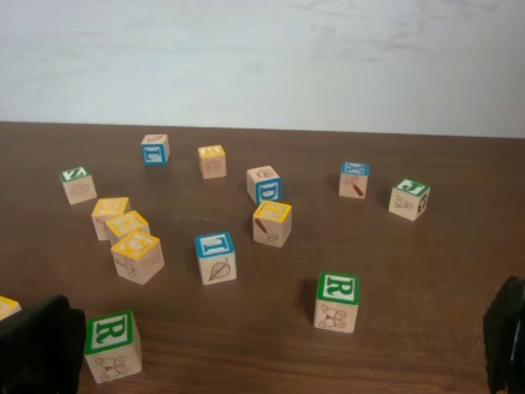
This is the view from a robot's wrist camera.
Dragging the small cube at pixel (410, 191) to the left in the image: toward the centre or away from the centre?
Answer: Toward the centre
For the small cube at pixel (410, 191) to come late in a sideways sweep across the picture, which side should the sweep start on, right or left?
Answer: Left
